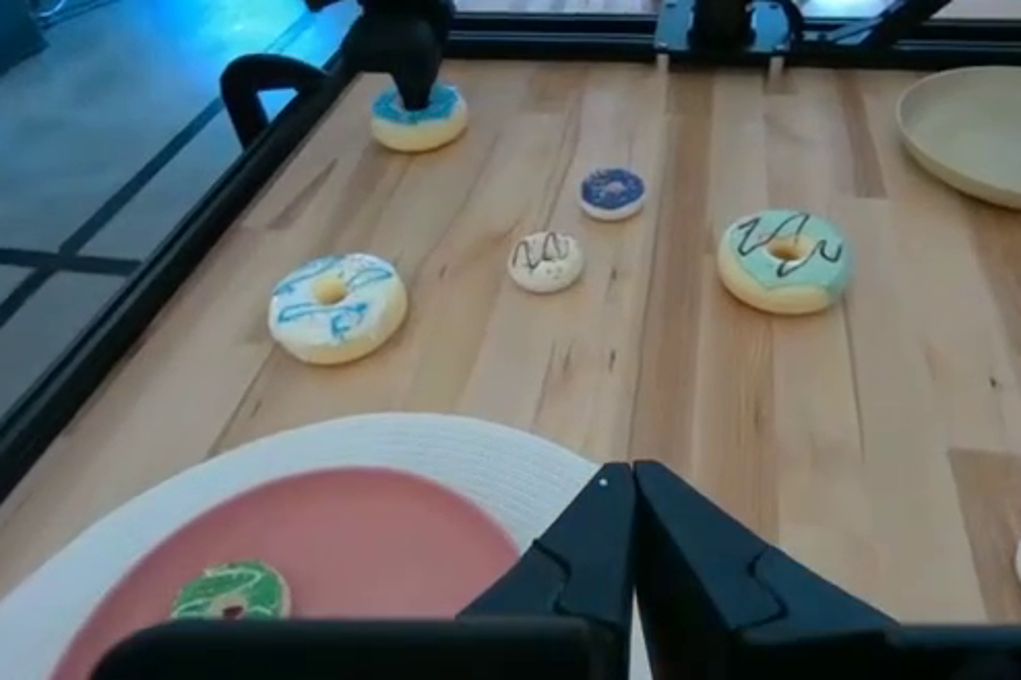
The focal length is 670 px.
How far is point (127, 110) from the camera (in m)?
2.85
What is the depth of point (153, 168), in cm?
249.2
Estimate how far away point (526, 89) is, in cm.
63.9
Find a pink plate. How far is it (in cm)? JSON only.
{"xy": [385, 548], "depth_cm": 30.3}
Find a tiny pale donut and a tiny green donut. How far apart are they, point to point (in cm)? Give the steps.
Tiny pale donut: pixel (784, 251), depth: about 41.9 cm
Tiny green donut: pixel (236, 590), depth: about 28.6 cm
Gap across the image: about 32.6 cm
Depth gap = 41.9 - 28.6 = 13.3 cm
Total distance = sqrt(gap across the image^2 + depth gap^2) = sqrt(32.6^2 + 13.3^2) = 35.2 cm
